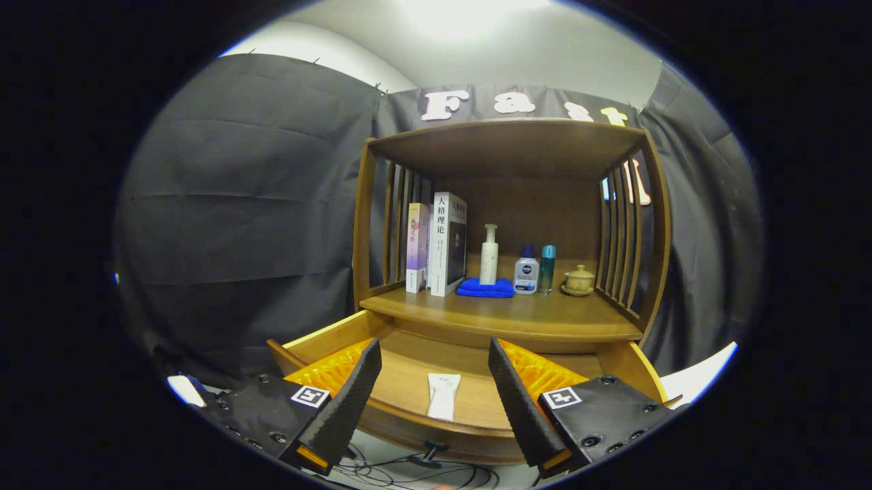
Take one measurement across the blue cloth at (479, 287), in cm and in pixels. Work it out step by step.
Actual size ~ 12.8 cm
Endpoints: (458, 287), (512, 288)
Apparent size = sqrt((512 - 458)**2 + (288 - 287)**2) = 54 px
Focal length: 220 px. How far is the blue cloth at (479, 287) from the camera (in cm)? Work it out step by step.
Depth = focal length * actual size / apparent size = 220 * 12.8 / 54 = 52.1 cm
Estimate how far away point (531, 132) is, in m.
0.32
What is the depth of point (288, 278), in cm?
75.9
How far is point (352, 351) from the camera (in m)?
0.12
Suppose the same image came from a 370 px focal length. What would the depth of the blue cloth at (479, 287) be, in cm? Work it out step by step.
Depth = focal length * actual size / apparent size = 370 * 12.8 / 54 = 87.7 cm
